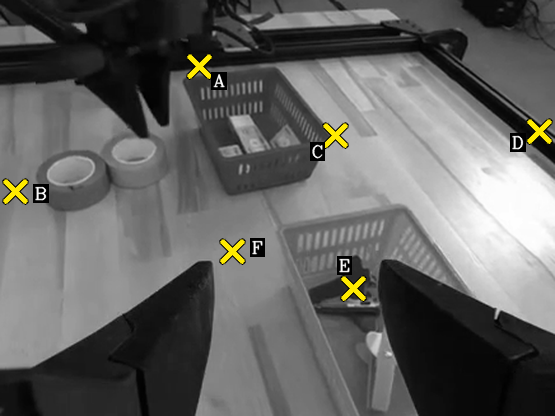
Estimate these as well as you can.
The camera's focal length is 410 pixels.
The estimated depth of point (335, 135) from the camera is 50.0 centimeters.
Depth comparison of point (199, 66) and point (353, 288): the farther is point (199, 66).
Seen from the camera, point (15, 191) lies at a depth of 38.8 centimeters.
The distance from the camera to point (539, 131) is 51.2 centimeters.
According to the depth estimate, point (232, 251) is 36.1 centimeters from the camera.
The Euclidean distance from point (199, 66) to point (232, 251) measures 33.7 centimeters.
